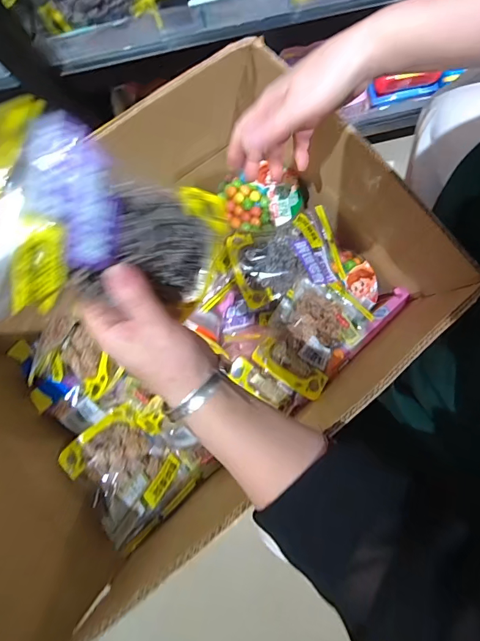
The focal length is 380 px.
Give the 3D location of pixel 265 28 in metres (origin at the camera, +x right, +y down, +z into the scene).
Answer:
(0.027, -0.311, 0.358)

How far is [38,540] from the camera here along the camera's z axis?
1.695 feet

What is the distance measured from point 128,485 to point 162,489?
49 mm

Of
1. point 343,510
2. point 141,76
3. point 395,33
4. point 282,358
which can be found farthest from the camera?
point 282,358

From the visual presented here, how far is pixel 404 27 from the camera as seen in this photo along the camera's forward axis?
224 millimetres

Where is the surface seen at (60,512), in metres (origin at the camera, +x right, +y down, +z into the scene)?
(-0.224, 0.238, 0.574)

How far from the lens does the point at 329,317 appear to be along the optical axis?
544 mm

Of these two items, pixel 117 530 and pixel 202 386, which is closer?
pixel 202 386

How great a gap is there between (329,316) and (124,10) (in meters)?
0.430

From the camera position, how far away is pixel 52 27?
1.191ft

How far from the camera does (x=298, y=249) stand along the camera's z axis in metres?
0.528

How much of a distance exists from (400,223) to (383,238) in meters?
0.086

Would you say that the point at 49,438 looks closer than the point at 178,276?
No

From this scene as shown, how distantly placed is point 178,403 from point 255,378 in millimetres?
292

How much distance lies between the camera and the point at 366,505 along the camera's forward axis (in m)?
0.288

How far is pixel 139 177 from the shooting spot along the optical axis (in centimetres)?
61.8

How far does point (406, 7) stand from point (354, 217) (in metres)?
0.295

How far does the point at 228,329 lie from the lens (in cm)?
58.2

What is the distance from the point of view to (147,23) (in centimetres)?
35.1

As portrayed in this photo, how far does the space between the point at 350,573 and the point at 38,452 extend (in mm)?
464

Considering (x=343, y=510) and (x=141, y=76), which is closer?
(x=343, y=510)

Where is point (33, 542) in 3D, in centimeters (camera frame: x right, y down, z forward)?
(-22.4, 24.0, 51.0)

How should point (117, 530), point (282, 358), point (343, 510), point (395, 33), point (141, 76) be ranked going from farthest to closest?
point (117, 530)
point (282, 358)
point (141, 76)
point (343, 510)
point (395, 33)
